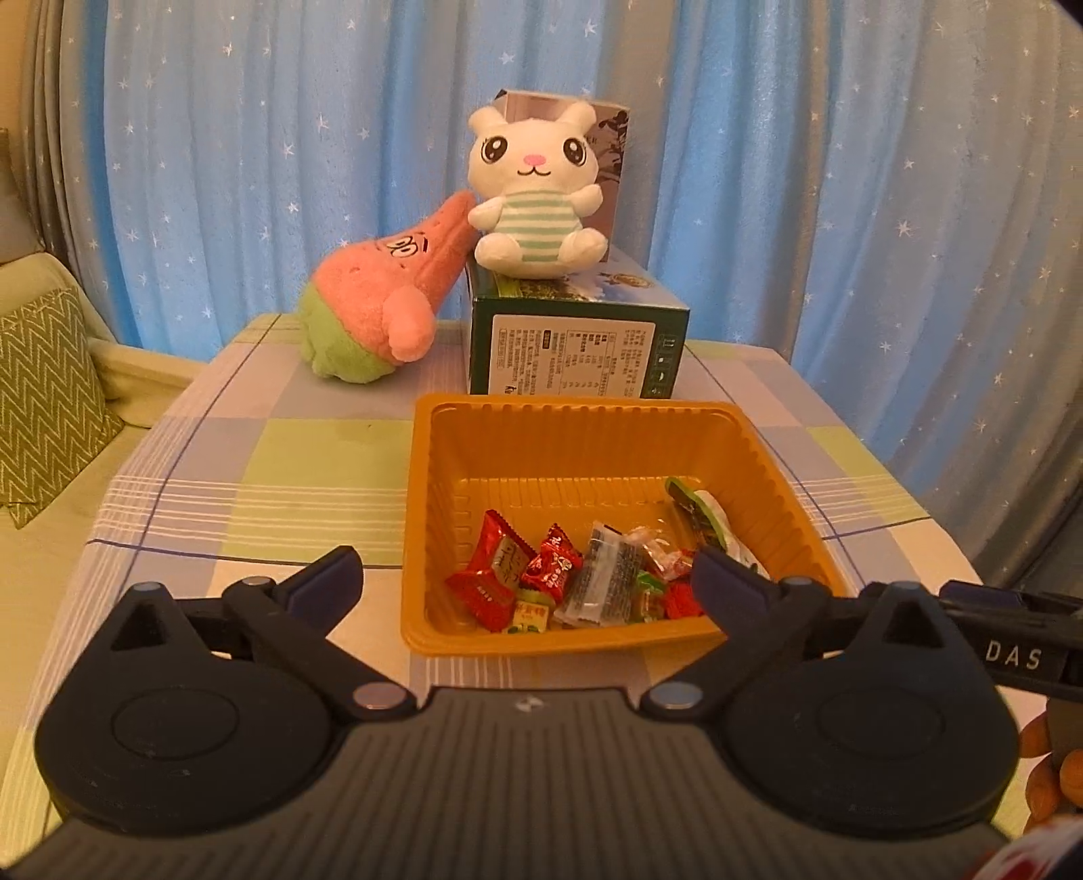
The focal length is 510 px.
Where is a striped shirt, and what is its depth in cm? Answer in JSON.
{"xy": [535, 218], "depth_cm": 42.0}
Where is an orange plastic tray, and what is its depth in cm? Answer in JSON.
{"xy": [543, 462], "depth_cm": 41.2}
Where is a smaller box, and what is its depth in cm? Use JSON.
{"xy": [603, 331], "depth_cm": 45.2}
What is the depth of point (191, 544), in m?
0.32
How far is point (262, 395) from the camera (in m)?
0.48
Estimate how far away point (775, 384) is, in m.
0.63
